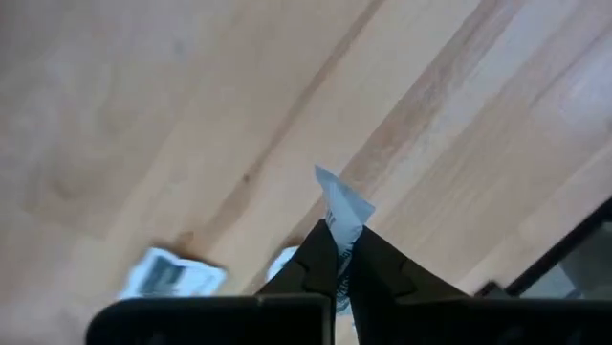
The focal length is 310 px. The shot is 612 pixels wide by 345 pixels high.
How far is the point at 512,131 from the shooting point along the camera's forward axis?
190 mm

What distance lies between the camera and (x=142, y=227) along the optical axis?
183 millimetres

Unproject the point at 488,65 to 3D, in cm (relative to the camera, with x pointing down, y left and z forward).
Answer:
(-6.1, -10.0, 17.1)

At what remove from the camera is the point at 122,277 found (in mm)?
196

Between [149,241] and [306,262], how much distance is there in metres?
0.15

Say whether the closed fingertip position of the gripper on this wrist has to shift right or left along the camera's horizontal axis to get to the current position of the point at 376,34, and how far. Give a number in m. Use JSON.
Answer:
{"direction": "right", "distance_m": 0.024}

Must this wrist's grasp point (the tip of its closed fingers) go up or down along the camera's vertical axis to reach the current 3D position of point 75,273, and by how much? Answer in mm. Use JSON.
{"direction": "down", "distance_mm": 42}

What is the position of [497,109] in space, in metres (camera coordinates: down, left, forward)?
(-0.039, -0.112, 0.183)

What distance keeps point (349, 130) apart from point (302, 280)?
123 mm

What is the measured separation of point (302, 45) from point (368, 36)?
1.34 inches

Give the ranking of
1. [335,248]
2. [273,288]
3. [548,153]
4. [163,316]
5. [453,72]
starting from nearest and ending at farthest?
[163,316], [273,288], [335,248], [453,72], [548,153]

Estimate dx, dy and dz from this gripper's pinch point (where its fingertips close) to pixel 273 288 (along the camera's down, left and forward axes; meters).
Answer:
(0.003, 0.017, -0.049)

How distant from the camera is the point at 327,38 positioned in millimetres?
154

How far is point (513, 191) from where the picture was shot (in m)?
0.21

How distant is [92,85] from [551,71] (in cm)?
24.8

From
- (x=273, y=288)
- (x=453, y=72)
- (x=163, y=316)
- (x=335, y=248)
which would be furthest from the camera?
(x=453, y=72)

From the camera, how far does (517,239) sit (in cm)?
22.7

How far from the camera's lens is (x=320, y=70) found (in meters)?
0.16

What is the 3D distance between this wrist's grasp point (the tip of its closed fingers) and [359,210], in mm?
20

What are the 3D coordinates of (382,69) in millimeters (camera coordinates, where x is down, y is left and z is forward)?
(-56, -39, 164)

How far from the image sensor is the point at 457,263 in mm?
228

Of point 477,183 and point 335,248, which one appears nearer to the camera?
point 335,248

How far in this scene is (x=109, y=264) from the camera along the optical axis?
19.0 cm

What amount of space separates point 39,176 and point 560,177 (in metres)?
0.32

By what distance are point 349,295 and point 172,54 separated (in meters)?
0.13

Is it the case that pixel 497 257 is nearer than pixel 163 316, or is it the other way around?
pixel 163 316

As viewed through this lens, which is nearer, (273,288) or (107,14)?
(273,288)
